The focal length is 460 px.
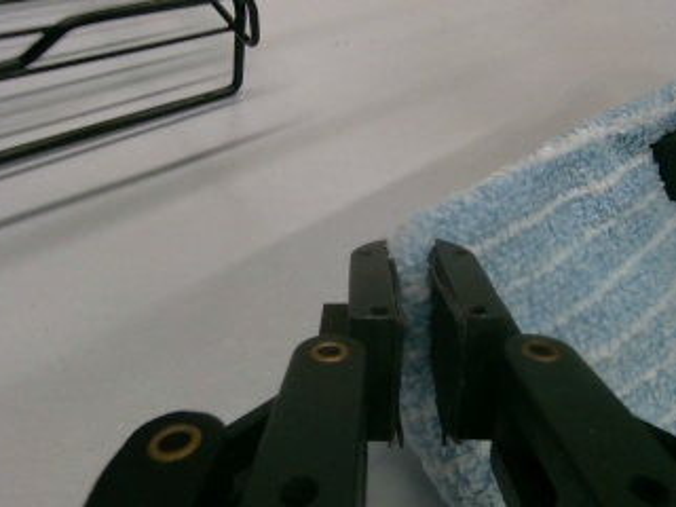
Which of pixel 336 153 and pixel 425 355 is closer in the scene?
pixel 425 355

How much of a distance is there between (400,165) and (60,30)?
0.12 m

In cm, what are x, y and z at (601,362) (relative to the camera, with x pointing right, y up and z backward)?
(7.6, -3.1, -12.8)

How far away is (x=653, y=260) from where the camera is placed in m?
0.14

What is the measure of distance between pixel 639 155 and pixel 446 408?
11.3 cm

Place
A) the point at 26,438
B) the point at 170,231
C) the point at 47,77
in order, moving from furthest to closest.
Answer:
the point at 47,77
the point at 170,231
the point at 26,438

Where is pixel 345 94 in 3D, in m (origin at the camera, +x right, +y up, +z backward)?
(0.004, 0.075, -0.215)

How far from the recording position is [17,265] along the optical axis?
14.2 cm

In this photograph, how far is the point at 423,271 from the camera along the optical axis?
0.321 ft

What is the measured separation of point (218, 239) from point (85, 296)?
4.3cm

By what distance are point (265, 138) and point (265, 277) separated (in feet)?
0.21

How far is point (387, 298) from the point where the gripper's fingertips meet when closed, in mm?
31

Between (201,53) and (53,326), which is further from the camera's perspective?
(201,53)

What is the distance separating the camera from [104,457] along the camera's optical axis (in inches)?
4.69

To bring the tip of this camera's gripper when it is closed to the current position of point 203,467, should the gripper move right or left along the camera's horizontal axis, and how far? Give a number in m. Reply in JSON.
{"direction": "left", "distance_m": 0.032}

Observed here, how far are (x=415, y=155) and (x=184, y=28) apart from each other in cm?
12.5

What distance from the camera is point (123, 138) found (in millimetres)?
176

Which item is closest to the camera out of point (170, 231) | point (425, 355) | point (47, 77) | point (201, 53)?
point (425, 355)

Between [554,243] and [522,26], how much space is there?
21.9cm

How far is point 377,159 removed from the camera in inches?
7.67

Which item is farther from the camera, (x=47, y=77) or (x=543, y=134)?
(x=543, y=134)

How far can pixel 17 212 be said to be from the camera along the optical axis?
152 mm

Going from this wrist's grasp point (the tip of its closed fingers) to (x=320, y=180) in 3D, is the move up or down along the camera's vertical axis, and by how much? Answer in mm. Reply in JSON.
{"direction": "up", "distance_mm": 35}

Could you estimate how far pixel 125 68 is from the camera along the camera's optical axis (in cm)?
19.6

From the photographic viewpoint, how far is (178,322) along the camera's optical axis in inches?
5.57

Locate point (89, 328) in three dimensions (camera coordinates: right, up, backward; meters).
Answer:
(-0.072, -0.022, -0.136)

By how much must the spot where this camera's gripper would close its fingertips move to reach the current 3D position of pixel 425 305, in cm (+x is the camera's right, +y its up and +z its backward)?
(0.2, -0.4, 1.7)
